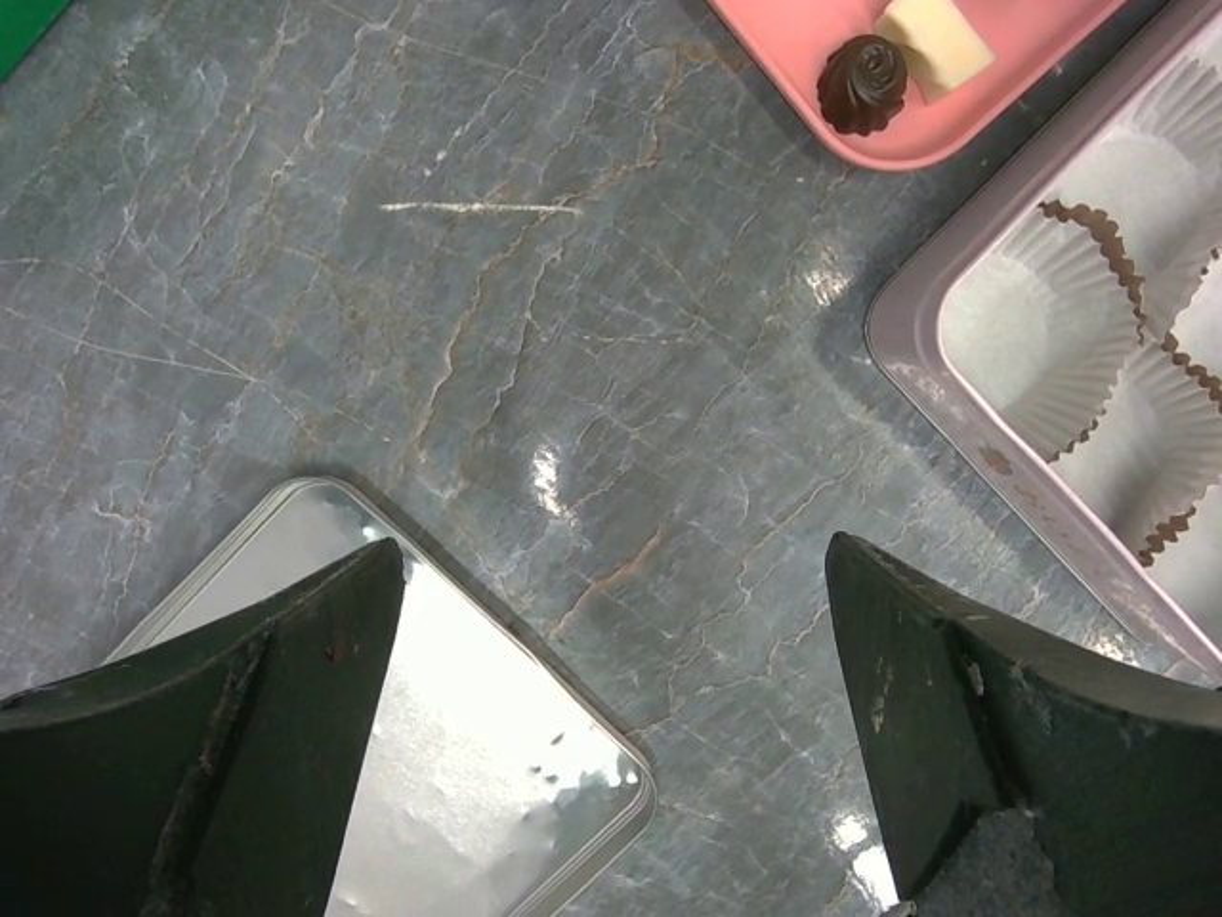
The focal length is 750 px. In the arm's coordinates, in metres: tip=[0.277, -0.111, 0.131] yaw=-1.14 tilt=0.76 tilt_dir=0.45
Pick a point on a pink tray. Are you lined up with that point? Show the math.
Pink tray: pixel (791, 37)
Going straight down, the gripper lands at: (622, 471)
Offset right in the image ≈ 0.056 m
Offset up in the image ≈ 0.144 m
Image right, in the arm's axes = (cos(yaw), sin(yaw)) = (cos(-1.14), sin(-1.14)) = (0.418, -0.909)
Image up, in the arm's axes = (-sin(yaw), cos(yaw)) = (0.909, 0.418)
Move = offset right · image right + offset up · image up = 0.056 · (0.418, -0.909) + 0.144 · (0.909, 0.418) = (0.154, 0.009) m
Goal = tip + move = (0.277, -0.111) + (0.154, 0.009) = (0.431, -0.102) m
Length of the move = √(0.154² + 0.009²) = 0.154 m
Lined up (within 0.02 m)? 0.154 ≥ 0.02, so no
